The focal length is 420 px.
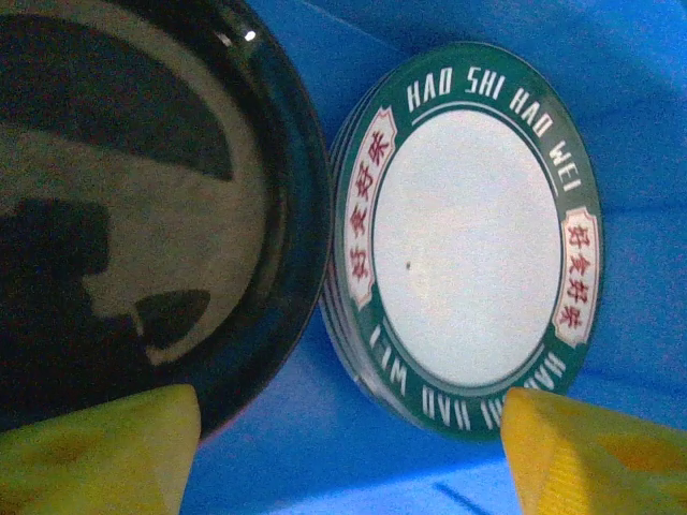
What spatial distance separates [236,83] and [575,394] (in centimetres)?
23.4

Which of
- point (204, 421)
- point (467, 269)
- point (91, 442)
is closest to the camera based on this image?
point (91, 442)

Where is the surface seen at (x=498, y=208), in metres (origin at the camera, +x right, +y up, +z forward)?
(0.080, 0.025, 0.215)

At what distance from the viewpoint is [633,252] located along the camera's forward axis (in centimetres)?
22.1

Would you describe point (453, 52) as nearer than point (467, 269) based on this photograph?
Yes

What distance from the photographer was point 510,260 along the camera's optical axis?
0.723 feet

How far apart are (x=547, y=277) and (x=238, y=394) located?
180 millimetres

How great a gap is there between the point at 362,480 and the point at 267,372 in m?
0.102

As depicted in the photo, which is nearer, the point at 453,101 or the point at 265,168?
the point at 265,168

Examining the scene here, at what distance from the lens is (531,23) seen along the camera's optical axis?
0.552ft

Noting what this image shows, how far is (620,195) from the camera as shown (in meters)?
0.230

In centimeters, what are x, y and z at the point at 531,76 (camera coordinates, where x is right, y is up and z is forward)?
(9.1, 8.7, 20.0)

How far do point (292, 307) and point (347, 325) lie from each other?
0.027 meters

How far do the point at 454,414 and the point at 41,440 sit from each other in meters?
0.152

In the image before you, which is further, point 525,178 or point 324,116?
point 525,178

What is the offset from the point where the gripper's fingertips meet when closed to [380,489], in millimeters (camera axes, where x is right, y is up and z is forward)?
(16, -77, 104)

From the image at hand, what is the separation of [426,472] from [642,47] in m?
0.219

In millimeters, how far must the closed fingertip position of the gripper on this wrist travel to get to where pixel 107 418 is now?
48

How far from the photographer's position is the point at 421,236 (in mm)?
186

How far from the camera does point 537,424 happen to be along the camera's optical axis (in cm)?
7.7

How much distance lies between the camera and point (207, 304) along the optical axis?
0.453 feet

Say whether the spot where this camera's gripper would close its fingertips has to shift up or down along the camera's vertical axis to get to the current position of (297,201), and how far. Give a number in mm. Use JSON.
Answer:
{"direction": "up", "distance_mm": 53}

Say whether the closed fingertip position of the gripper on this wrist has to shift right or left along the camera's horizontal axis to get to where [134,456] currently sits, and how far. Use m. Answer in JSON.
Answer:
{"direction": "left", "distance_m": 0.036}

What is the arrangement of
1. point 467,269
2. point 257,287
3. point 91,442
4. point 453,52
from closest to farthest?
point 91,442 < point 257,287 < point 453,52 < point 467,269

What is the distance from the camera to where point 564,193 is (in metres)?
0.230

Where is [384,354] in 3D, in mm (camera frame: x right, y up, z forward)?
(16, -38, 161)

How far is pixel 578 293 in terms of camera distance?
9.12 inches
